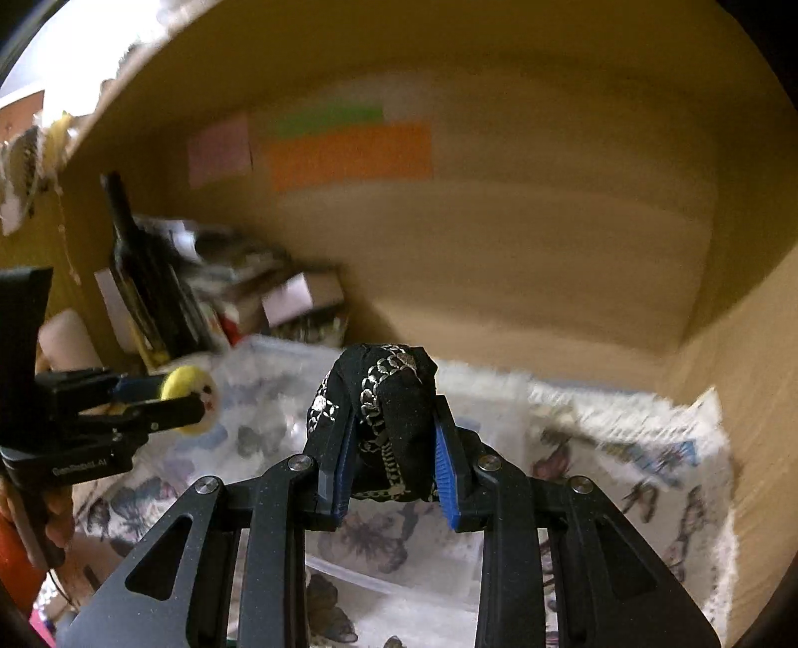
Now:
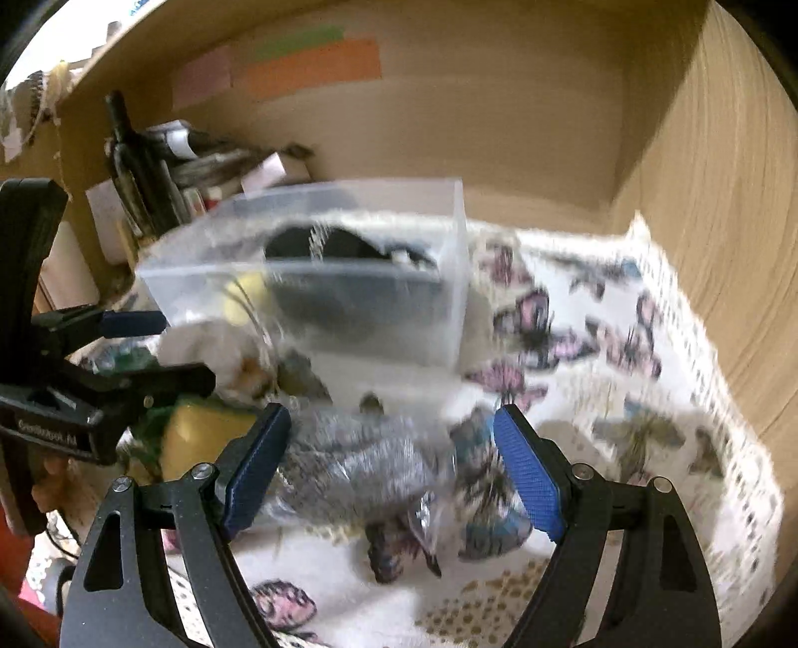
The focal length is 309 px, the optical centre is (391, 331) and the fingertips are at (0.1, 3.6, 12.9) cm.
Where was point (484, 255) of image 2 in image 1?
[540, 454]
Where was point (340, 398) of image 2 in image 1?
[365, 636]
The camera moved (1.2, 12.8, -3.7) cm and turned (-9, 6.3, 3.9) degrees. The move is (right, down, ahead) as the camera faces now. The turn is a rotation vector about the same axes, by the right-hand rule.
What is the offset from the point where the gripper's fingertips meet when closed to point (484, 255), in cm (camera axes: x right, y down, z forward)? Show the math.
In image 1: (540, 454)
Lens distortion: too large to triangulate
Estimated depth ≈ 28.5 cm
Right of the camera ≈ 9.1 cm
Down from the camera ≈ -7.3 cm
From the fingertips = (right, down, depth) - fingertips = (9.1, -7.3, 28.5) - (0.1, 3.6, 12.9) = (9.0, -10.9, 15.6) cm
Between the fingers? no
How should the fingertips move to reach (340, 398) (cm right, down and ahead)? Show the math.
In image 1: (365, 636)
Lens distortion: too large to triangulate
Estimated depth ≈ 18.2 cm
Right of the camera ≈ -3.1 cm
Down from the camera ≈ 4.1 cm
From the fingertips = (right, down, depth) - fingertips = (-3.1, 4.1, 18.2) - (0.1, 3.6, 12.9) = (-3.2, 0.5, 5.3) cm
Between the fingers? no
